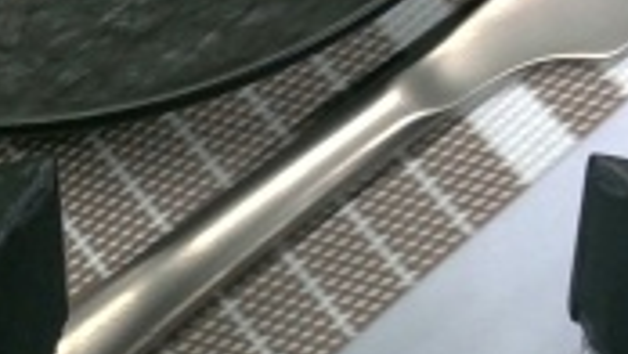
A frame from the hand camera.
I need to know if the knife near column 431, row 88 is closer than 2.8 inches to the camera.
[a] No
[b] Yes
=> [a] No
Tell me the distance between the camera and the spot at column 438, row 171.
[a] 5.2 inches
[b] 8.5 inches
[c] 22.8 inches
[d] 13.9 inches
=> [a] 5.2 inches
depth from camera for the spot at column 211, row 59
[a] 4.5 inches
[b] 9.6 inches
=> [a] 4.5 inches
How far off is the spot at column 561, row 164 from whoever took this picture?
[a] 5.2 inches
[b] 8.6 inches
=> [a] 5.2 inches
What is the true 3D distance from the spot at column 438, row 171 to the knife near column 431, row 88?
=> 0.6 inches
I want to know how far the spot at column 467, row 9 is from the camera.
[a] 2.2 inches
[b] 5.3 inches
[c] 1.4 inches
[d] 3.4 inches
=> [b] 5.3 inches
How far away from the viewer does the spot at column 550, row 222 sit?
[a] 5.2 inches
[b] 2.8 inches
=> [a] 5.2 inches
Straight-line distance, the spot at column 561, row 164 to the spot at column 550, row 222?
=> 0.4 inches
